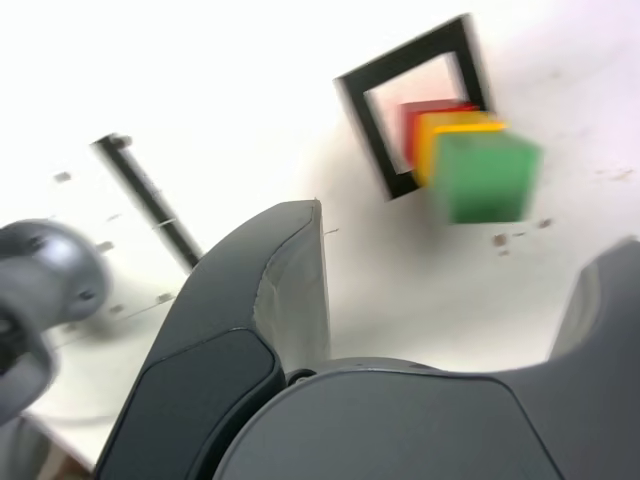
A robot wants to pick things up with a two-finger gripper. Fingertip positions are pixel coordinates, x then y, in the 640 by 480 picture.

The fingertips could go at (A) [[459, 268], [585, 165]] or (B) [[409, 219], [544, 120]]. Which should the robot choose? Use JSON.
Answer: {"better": "B", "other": "misses"}

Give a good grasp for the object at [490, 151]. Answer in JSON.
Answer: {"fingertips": [[397, 176], [544, 158]]}

